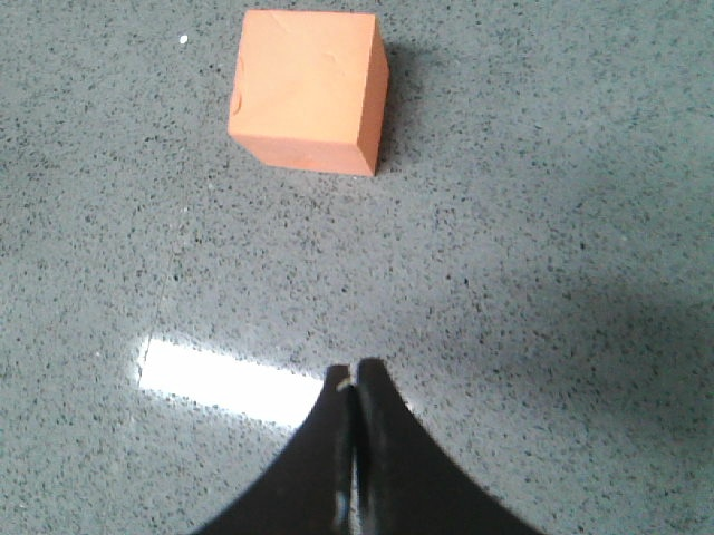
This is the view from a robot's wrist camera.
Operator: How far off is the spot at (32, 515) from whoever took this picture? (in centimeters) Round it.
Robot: 31 cm
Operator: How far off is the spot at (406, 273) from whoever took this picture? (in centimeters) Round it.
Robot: 29 cm
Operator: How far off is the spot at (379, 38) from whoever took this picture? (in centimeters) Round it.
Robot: 26 cm
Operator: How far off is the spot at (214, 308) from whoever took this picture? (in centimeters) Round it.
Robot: 30 cm
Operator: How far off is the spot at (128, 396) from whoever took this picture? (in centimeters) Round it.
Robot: 31 cm
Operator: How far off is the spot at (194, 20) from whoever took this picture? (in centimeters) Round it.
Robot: 33 cm
